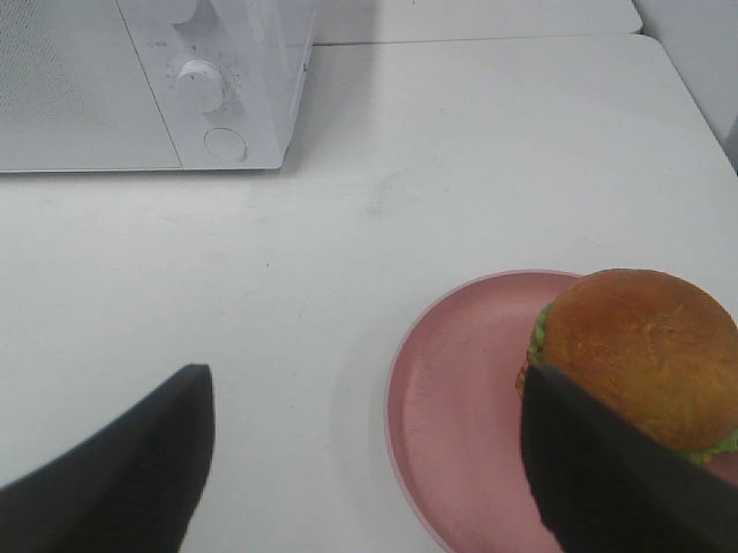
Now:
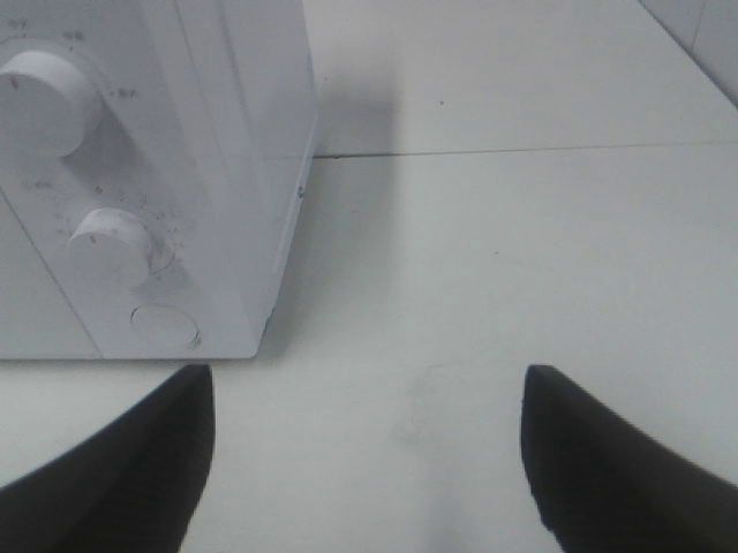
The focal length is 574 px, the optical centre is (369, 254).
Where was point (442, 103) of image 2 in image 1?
[413, 3]
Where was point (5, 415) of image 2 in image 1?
[123, 202]
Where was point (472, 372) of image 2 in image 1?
[418, 179]
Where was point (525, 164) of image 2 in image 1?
[470, 51]
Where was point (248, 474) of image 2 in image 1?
[281, 229]
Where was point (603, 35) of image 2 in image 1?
out of view
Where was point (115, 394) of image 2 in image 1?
[192, 191]
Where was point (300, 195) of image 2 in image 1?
[304, 69]
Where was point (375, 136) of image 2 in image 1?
[359, 29]
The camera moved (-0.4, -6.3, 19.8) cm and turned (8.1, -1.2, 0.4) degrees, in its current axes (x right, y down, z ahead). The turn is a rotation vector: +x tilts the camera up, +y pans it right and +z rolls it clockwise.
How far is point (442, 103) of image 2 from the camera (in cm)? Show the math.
Same point in image 1: (413, 3)
Lens distortion: small
With the camera's turn undone = (413, 3) rotated by (-8.1, 1.2, -0.4) degrees = (421, 94)
Parallax in x = 421 - 442 = -21 px
Pixels from centre = 421 - 369 = 52 px
Depth = (focal length * move right - pixels from centre * move ahead) / parallax = (574 * (-0.4) - 52 * 19.8) / (-21) = (-229.6 - 1029.6) / (-21) = -1259.2 / (-21) = 60.0 cm
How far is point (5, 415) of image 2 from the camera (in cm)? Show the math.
Same point in image 1: (123, 202)
Lens distortion: small
With the camera's turn undone = (123, 202) rotated by (-8.1, 1.2, -0.4) degrees = (138, 285)
Parallax in x = 138 - 5 = 133 px
Pixels from centre = 138 - 369 = -231 px
Depth = (focal length * move right - pixels from centre * move ahead) / parallax = (574 * (-0.4) - (-231) * 19.8) / 133 = (-229.6 - (-4573.8)) / 133 = 4344.2 / 133 = 32.7 cm
